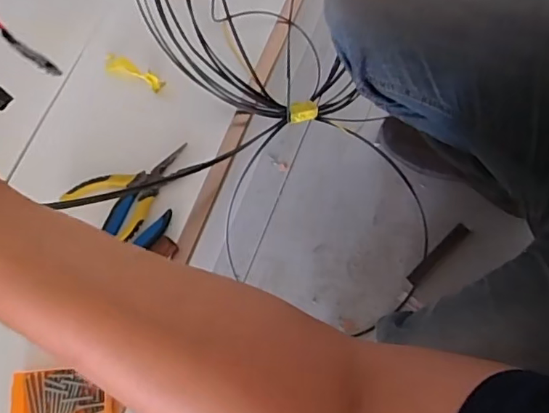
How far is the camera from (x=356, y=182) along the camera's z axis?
79.3 cm

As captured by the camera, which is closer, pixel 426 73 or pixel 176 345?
pixel 176 345

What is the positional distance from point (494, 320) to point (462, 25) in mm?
246

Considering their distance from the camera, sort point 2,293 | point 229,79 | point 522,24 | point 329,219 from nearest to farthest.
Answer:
point 2,293 < point 522,24 < point 229,79 < point 329,219

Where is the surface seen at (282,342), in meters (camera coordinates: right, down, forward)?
(0.005, 0.074, 0.277)

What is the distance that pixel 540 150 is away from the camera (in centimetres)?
48.4

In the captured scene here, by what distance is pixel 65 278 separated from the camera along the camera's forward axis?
23.8 centimetres

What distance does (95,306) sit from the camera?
239 millimetres

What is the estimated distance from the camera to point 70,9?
23.33 inches

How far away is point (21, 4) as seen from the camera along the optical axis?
0.558 m

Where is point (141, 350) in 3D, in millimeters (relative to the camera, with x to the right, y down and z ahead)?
(-63, 68, 239)

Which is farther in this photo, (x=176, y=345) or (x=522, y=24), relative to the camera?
(x=522, y=24)

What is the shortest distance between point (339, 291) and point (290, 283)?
0.073 m

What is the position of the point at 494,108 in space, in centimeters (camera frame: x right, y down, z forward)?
(20.4, -9.1, 47.1)

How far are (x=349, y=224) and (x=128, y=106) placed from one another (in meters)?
0.365

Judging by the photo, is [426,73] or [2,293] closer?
[2,293]

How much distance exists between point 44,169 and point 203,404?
1.365ft

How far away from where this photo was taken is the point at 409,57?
0.453 meters

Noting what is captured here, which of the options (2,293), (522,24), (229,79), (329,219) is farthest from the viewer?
(329,219)

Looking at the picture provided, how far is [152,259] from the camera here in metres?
0.276

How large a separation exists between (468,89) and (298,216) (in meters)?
0.371

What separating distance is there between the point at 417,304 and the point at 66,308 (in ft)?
1.948

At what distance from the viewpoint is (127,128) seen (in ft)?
2.006
